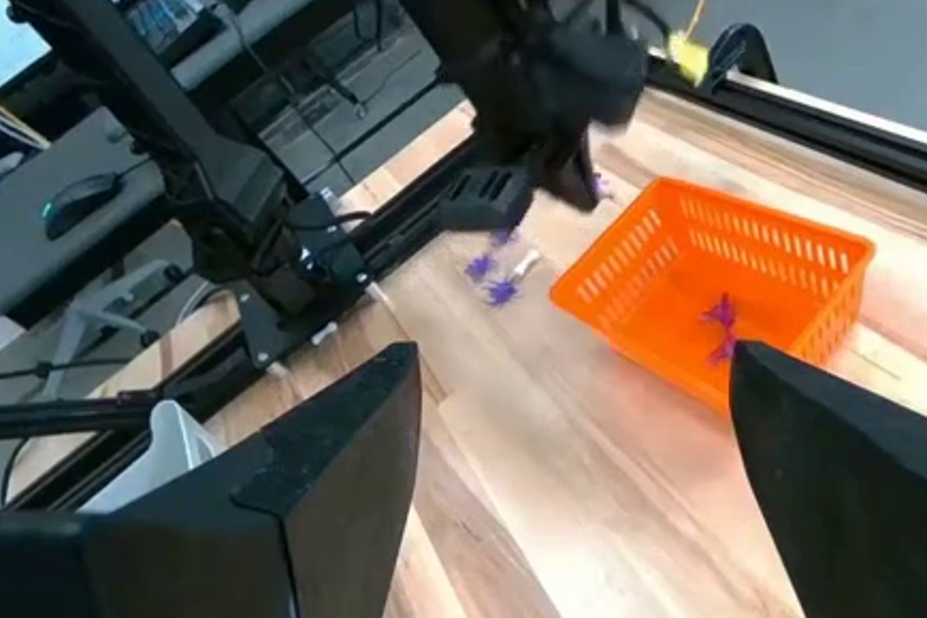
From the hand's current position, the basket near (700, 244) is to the right.
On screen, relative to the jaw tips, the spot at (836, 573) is lower.
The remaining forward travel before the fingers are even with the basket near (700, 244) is 33.1 centimetres.
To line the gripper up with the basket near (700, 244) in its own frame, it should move 10.7 centimetres to the right and 10.0 centimetres down.
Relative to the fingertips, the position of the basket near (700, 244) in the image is higher.
